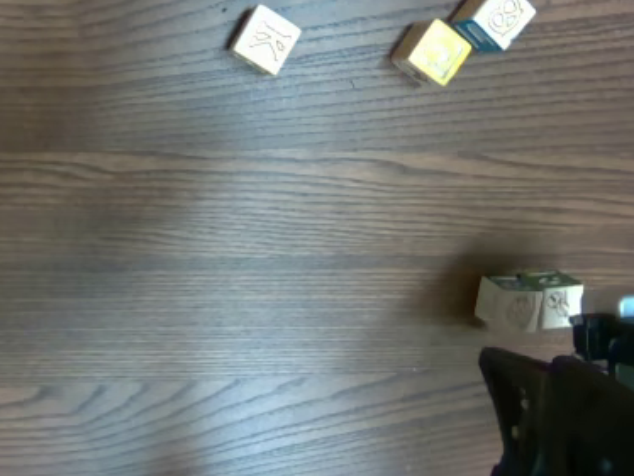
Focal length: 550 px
How far above or below the gripper's pointing line does the yellow wooden cube at (431, 53) sit in the in-hand camera? Report lengths in centimetres. up: 0.2
Is the closest approach of the TCP's axis to the pale cream wooden cube at (265, 43) within 3.6 centimeters? Yes or no? yes
With depth held fixed, what translation aligns the gripper with the blue-lettered cream block at (495, 14)? Report lengths in centimetres. right: 15.1, up: 2.3
